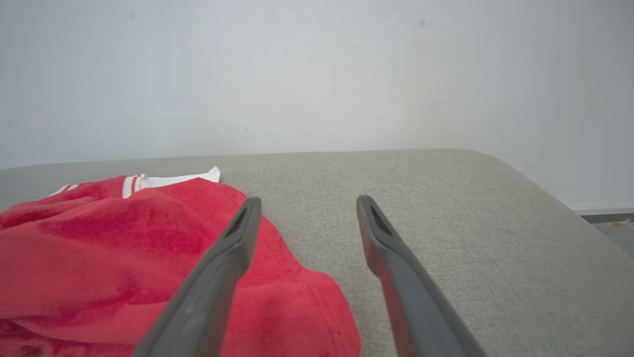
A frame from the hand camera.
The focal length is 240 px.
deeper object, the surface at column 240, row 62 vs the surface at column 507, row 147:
The surface at column 507, row 147.
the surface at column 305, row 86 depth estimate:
0.517 metres.
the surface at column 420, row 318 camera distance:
0.062 metres.
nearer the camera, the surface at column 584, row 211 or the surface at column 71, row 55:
The surface at column 71, row 55.
